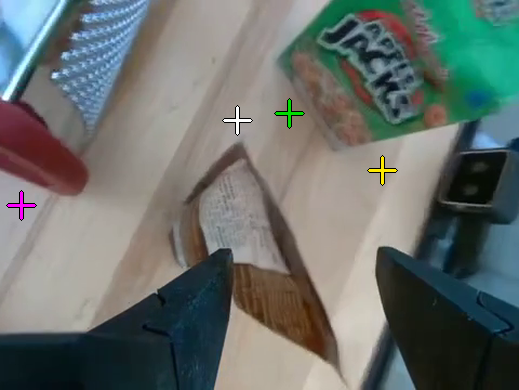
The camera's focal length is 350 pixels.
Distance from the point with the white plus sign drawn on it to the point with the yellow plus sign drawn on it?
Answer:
4.4 in.
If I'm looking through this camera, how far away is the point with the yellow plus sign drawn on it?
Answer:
9.8 in.
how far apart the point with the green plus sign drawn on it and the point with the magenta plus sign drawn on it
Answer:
6.2 in.
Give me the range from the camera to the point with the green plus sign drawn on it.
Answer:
8.9 in.
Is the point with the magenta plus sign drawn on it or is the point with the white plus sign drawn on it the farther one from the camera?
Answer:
The point with the white plus sign drawn on it.
